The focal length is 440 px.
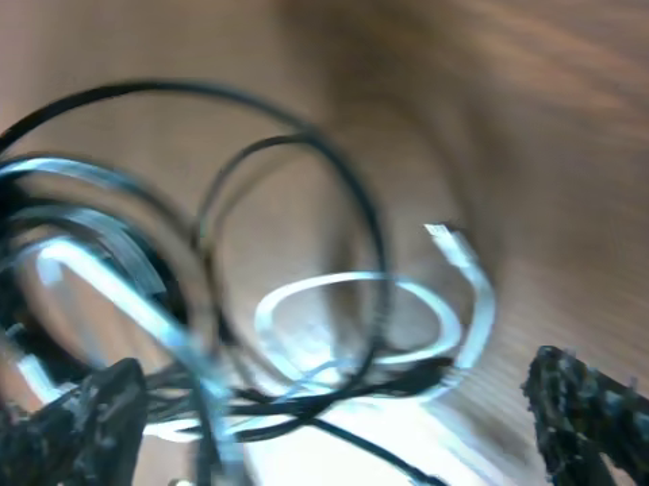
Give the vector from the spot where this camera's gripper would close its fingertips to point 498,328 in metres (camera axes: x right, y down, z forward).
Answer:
(0.078, 0.004, 0.102)

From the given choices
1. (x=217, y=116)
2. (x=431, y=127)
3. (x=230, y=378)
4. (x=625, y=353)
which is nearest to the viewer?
(x=625, y=353)

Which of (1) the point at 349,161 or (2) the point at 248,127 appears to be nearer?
(1) the point at 349,161

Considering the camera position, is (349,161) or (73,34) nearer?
(349,161)

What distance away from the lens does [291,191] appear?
25.5 cm

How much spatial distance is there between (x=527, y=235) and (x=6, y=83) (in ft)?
1.567

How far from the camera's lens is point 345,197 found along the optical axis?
238 mm

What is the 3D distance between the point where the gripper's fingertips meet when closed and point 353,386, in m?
0.138

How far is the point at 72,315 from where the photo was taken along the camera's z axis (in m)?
0.337

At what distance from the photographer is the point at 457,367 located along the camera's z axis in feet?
0.666

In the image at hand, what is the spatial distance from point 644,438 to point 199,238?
257 mm

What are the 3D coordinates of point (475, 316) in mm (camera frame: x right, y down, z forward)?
(69, 34, 202)

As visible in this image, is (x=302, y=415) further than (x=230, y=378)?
No

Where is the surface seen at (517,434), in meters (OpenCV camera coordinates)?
(0.084, 0.083, 0.189)

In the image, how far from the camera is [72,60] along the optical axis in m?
0.371

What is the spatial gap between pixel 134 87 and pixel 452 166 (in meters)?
0.249

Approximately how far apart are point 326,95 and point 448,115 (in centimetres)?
7.2

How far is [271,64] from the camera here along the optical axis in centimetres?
27.1

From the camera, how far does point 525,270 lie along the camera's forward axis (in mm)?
194

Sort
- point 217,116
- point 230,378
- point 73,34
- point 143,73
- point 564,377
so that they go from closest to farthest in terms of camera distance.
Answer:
point 564,377 < point 230,378 < point 217,116 < point 143,73 < point 73,34

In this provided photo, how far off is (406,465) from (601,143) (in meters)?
0.170

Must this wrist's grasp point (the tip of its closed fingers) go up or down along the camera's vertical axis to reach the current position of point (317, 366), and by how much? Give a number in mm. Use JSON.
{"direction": "down", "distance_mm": 32}

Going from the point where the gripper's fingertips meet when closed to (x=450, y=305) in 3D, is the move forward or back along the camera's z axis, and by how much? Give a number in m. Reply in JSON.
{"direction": "forward", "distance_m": 0.112}

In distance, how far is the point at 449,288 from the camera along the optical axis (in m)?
0.208

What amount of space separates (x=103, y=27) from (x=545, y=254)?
14.55 inches

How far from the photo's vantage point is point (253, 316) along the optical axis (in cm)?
25.9

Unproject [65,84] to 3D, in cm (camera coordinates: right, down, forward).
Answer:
(-22.1, -13.5, 37.1)
